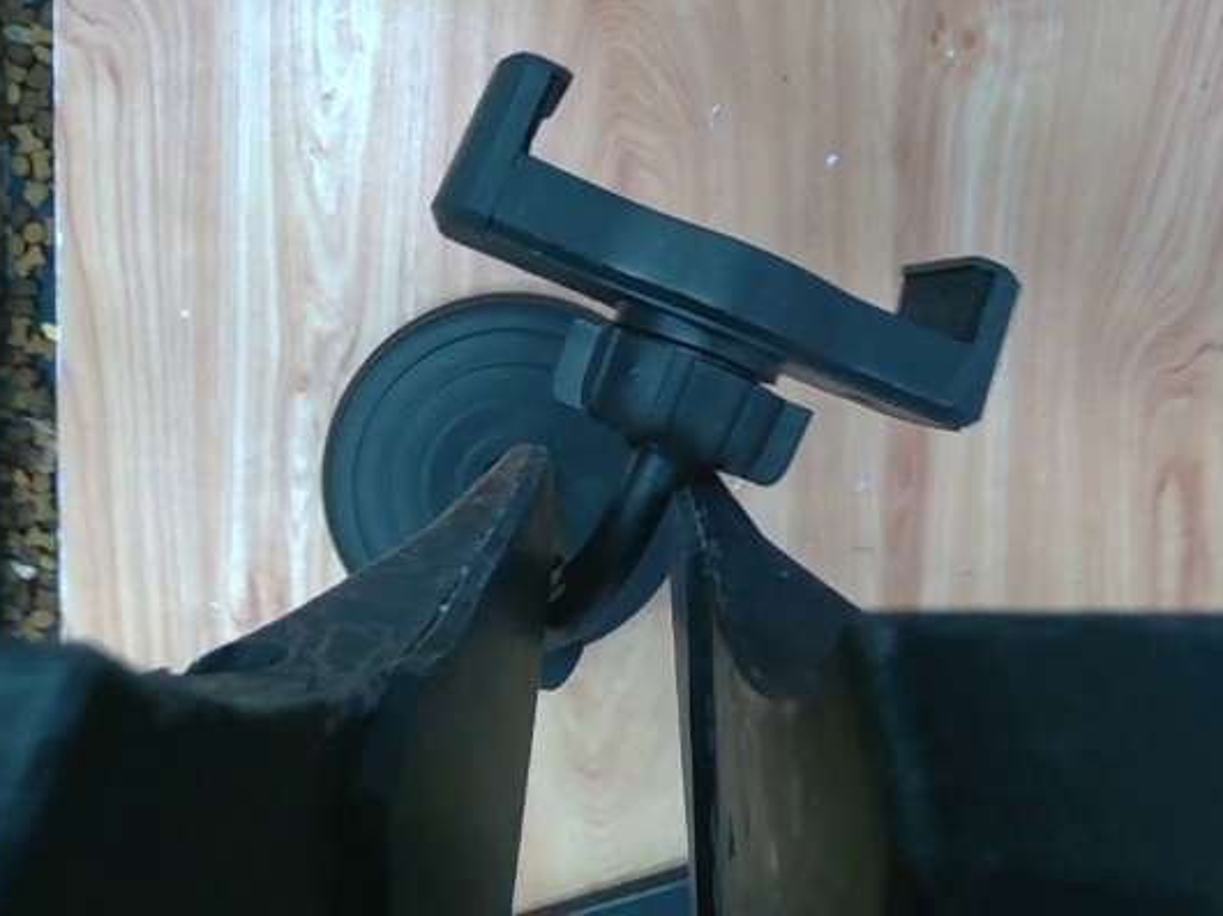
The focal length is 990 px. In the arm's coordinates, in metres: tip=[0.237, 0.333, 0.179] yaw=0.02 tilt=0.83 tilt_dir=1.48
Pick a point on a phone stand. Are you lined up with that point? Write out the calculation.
Phone stand: at (718, 303)
Spot straight below the gripper: (608, 476)
Error right in the image ≈ 0.011 m
Error up in the image ≈ 0.026 m
Image right, in the arm's axes = (cos(yaw), sin(yaw)) = (cos(0.02), sin(0.02)) = (1.000, 0.020)
Image up, in the arm's axes = (-sin(yaw), cos(yaw)) = (-0.020, 1.000)
Move = error right × image right + error up × image up = 0.011 × (1.000, 0.020) + 0.026 × (-0.020, 1.000) = (0.010, 0.026) m
New position = tip + move = (0.237, 0.333) + (0.010, 0.026) = (0.247, 0.359) m
Distance to move = √(0.010² + 0.026²) = 0.028 m
Lined up (within 0.02 m)? 0.028 ≥ 0.02, so no
